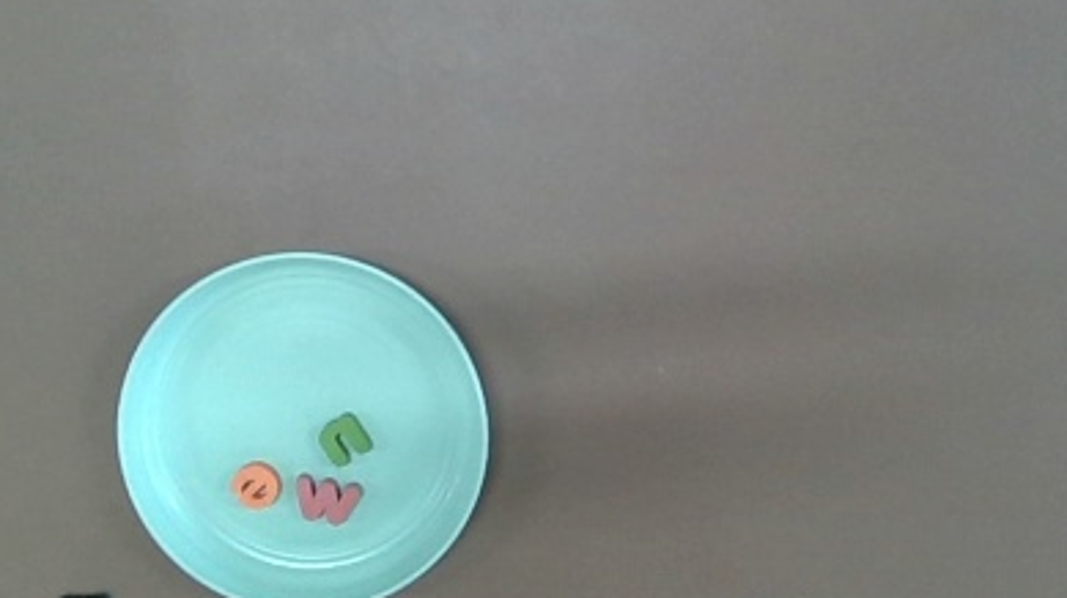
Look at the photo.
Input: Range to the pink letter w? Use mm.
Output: It's 587 millimetres away.
